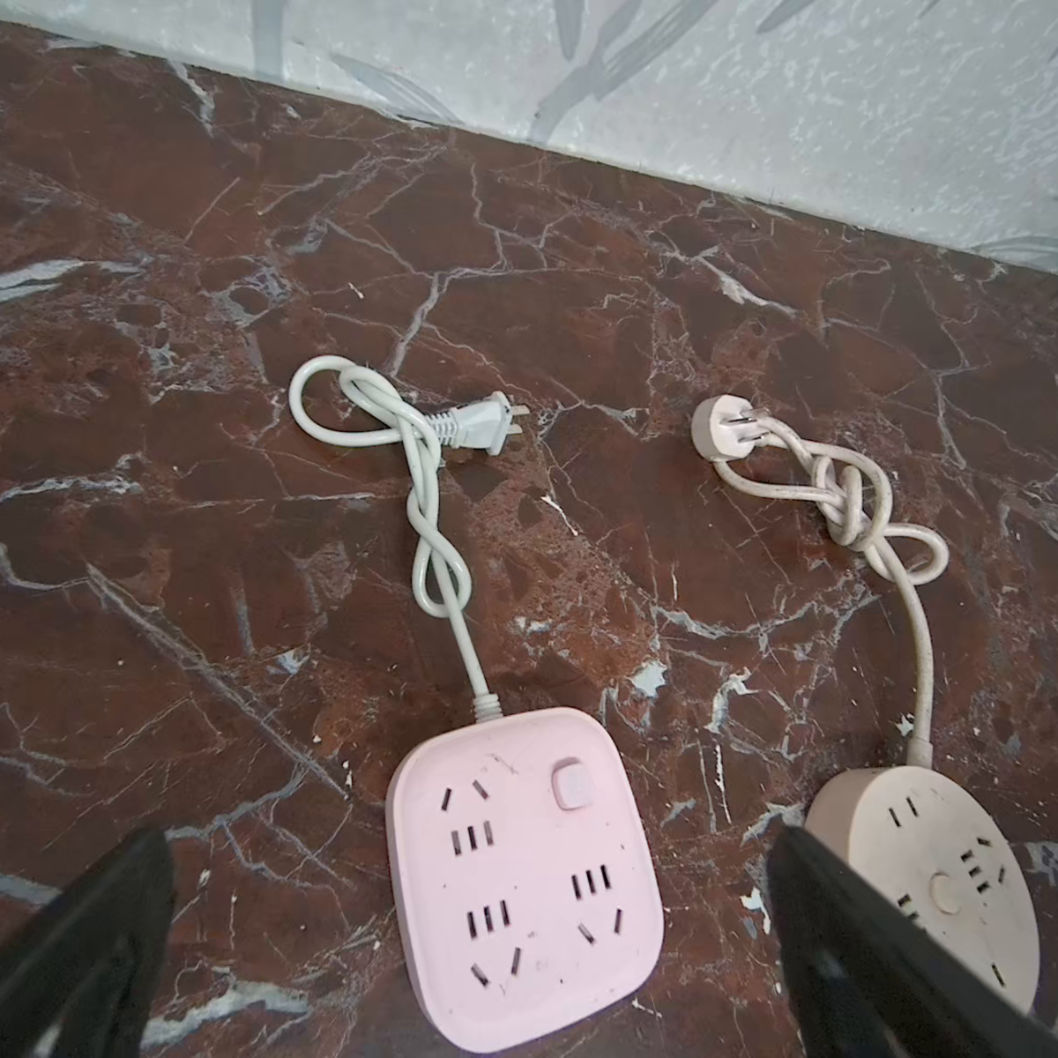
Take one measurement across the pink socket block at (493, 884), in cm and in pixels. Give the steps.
Physical span ≈ 9.9 cm
Endpoints: (398, 909), (647, 846)
Apparent span = √((647 - 398)² + (909 - 846)²) = 257 px
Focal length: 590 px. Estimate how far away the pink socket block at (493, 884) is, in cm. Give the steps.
Distance from the camera = focal length × physical span / apparent span = 590 × 9.9 / 257 = 22.7 cm
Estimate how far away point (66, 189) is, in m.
0.320
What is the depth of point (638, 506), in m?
0.340
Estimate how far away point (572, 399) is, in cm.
35.8
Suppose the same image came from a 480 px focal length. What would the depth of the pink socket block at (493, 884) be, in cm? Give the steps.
Distance from the camera = focal length × physical span / apparent span = 480 × 9.9 / 257 = 18.5 cm
